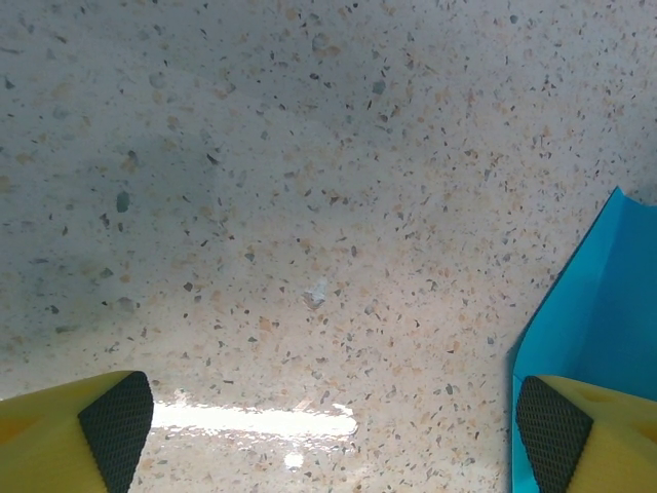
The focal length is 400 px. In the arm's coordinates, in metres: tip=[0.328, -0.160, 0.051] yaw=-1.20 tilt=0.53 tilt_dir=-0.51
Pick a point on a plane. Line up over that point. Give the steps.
Plane: pixel (595, 308)
Going straight down, the gripper lands at: (283, 334)
Offset right in the picture ≈ 0.152 m
Offset up in the picture ≈ -0.010 m, after correcting for the viewing angle (in raw pixels, the point is above the landing spot)
Picture right, in the arm's axes = (cos(yaw), sin(yaw)) = (cos(-1.20), sin(-1.20)) = (0.362, -0.932)
Picture up, in the arm's axes = (-sin(yaw), cos(yaw)) = (0.932, 0.362)
Move = offset right × picture right + offset up × picture up = 0.152 × (0.362, -0.932) + (-0.010) × (0.932, 0.362) = (0.046, -0.145) m
Target = tip + move = (0.328, -0.160) + (0.046, -0.145) = (0.374, -0.305) m
Length of the move = √(0.046² + (-0.145)²) = 0.152 m
Already lined up (within 0.02 m)? 0.152 ≥ 0.02, so no
